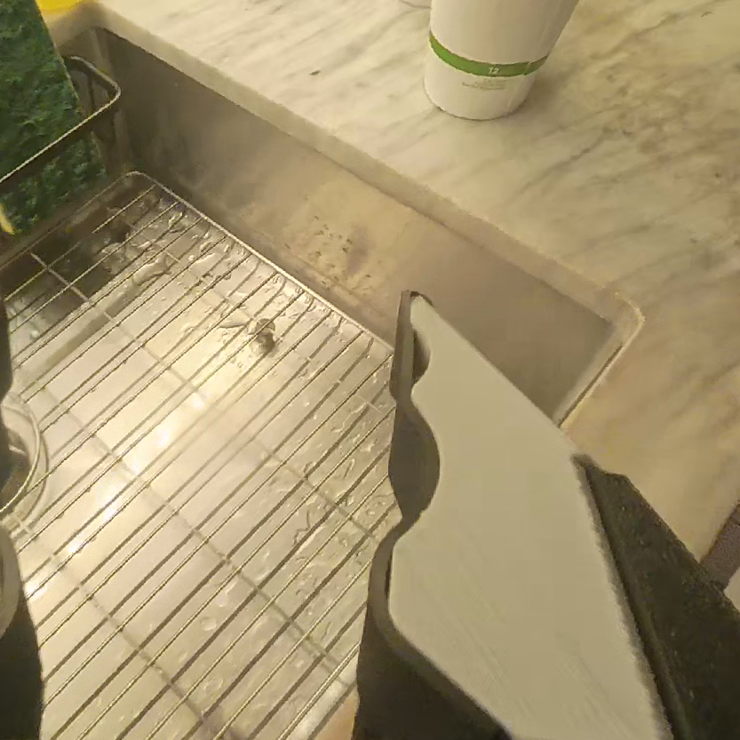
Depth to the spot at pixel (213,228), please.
606 mm.
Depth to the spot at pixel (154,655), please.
433 mm.
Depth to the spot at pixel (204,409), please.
525 mm.
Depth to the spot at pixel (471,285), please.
462 mm.
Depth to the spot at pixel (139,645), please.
435 mm.
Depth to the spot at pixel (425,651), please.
72 mm.
